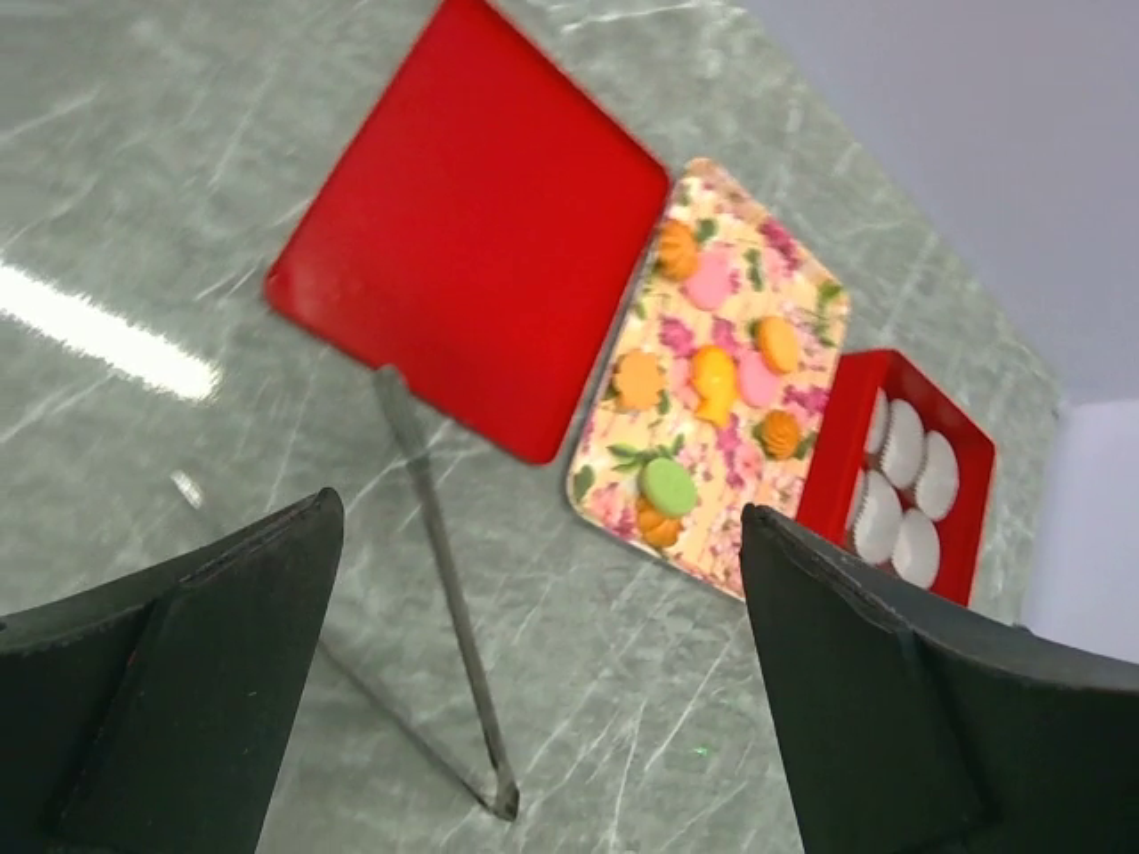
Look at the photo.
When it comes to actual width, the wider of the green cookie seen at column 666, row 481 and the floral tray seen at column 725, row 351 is the floral tray.
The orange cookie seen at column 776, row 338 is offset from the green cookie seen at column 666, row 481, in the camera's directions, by 4 inches to the right, 4 inches up and 3 inches forward.
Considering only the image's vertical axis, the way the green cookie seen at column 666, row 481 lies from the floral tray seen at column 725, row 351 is down.
